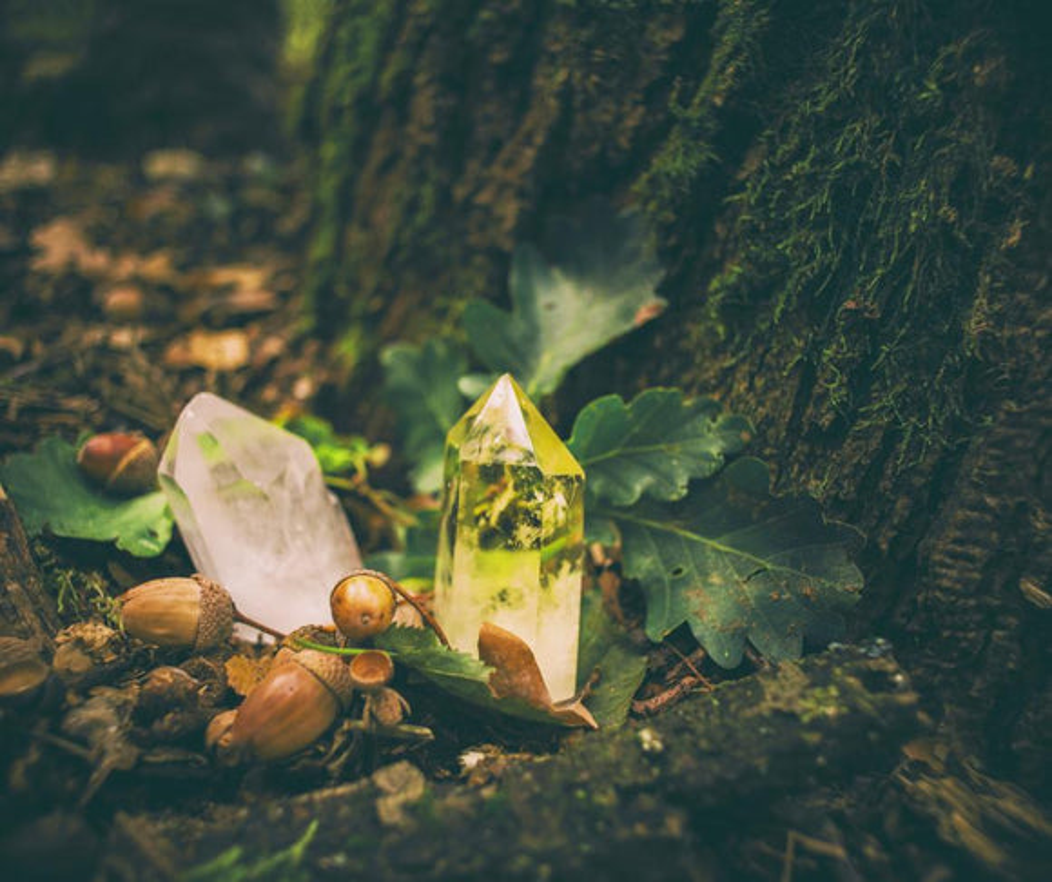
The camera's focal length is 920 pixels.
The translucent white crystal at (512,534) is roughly 3.0 cm across.
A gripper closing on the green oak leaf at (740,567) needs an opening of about 4.5 cm.
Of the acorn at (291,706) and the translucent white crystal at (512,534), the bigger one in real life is the translucent white crystal.
